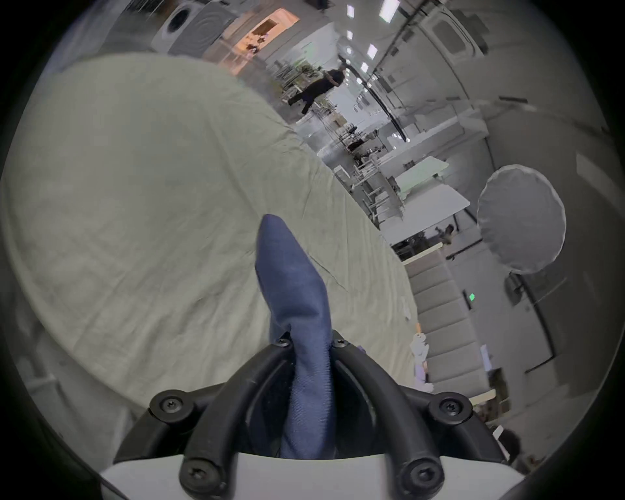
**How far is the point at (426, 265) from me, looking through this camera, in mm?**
Depth: 1264 mm.

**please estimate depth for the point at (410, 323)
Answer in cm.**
I'd say 90.8 cm.

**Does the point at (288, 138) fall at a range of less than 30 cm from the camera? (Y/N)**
N

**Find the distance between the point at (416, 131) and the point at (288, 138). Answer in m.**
7.450 m or so.

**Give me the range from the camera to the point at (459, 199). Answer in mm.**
Roughly 2446 mm.

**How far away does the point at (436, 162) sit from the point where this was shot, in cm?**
341.9 cm from the camera.

